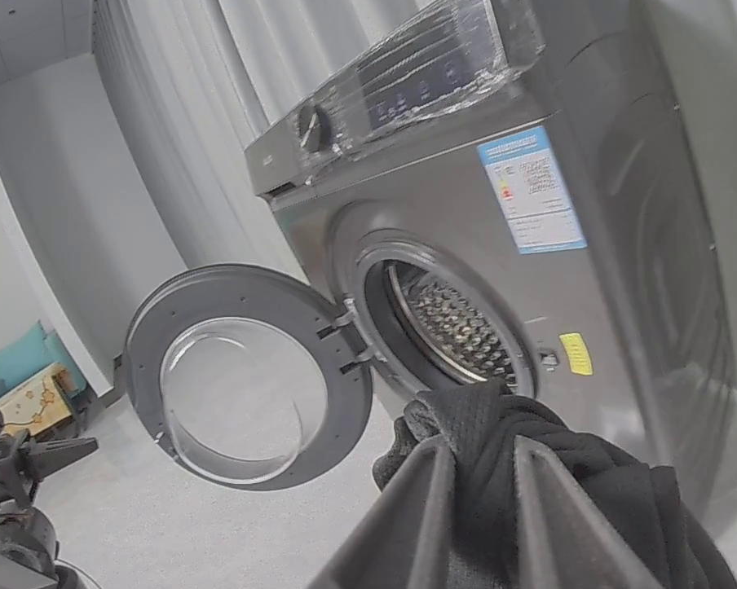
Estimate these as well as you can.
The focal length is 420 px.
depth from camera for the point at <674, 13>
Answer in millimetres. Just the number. 418
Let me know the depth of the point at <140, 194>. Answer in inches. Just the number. 159.0
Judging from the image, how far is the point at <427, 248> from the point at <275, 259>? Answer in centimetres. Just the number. 167.7
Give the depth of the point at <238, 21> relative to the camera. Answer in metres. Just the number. 1.258
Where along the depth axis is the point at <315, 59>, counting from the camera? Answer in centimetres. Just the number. 113.3
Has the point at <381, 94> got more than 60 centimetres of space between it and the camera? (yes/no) no
